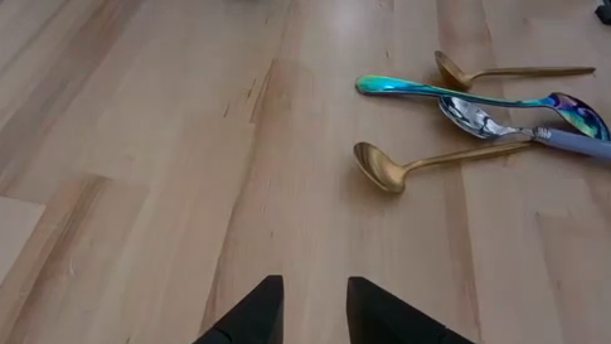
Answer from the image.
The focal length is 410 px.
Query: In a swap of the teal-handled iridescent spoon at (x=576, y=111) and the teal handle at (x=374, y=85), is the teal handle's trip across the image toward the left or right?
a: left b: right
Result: b
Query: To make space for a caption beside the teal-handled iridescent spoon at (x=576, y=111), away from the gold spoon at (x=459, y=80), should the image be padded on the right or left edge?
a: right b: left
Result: a
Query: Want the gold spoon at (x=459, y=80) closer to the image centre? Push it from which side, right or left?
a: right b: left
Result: a
